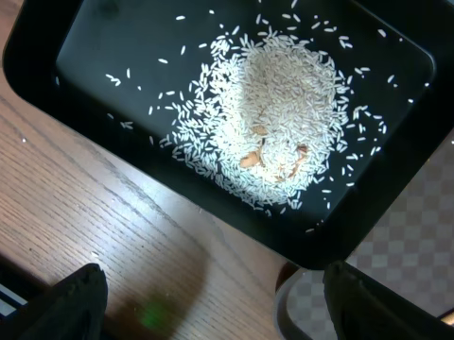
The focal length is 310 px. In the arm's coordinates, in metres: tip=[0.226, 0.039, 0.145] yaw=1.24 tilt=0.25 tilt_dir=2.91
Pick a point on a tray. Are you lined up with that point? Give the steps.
Tray: pixel (78, 41)
Going straight down, the gripper lands at: (216, 173)
Offset right in the picture ≈ -0.105 m
Offset up in the picture ≈ 0.100 m
Picture right, in the arm's axes = (cos(yaw), sin(yaw)) = (cos(1.24), sin(1.24)) = (0.325, 0.946)
Picture up, in the arm's axes = (-sin(yaw), cos(yaw)) = (-0.946, 0.325)
Move = offset right × picture right + offset up × picture up = -0.105 × (0.325, 0.946) + 0.100 × (-0.946, 0.325) = (-0.129, -0.067) m
Target = tip + move = (0.226, 0.039) + (-0.129, -0.067) = (0.097, -0.028) m
Distance to move = √((-0.129)² + (-0.067)²) = 0.145 m
Lined up (within 0.02 m)? 0.145 ≥ 0.02, so no
